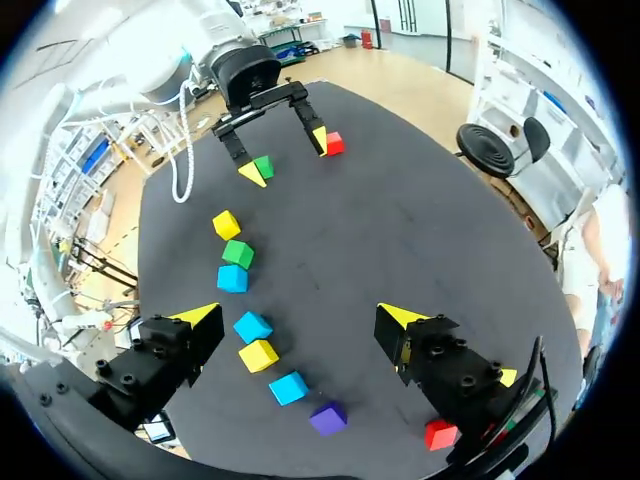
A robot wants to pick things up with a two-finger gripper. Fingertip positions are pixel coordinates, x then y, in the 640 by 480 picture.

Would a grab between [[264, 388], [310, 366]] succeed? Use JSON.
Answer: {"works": true}

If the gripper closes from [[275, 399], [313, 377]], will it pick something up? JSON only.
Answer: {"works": true}

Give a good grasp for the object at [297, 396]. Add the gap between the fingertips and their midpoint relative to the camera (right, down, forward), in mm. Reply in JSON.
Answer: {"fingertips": [[272, 395], [313, 376]], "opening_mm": 58, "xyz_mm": [-16, 181, 199]}

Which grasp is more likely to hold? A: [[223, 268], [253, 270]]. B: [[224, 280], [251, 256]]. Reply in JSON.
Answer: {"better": "A", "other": "finger_hits_object"}

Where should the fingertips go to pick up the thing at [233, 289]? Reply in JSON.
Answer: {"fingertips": [[234, 298], [252, 244]]}

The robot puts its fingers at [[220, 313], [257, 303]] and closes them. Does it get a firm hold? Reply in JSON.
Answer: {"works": false, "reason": "slips"}

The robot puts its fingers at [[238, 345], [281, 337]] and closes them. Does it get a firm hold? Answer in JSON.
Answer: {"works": true}

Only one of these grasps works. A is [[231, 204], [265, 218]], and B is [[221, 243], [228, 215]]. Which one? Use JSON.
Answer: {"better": "B", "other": "misses"}

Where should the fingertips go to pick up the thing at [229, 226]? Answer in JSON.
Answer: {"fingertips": [[216, 236], [243, 219]]}

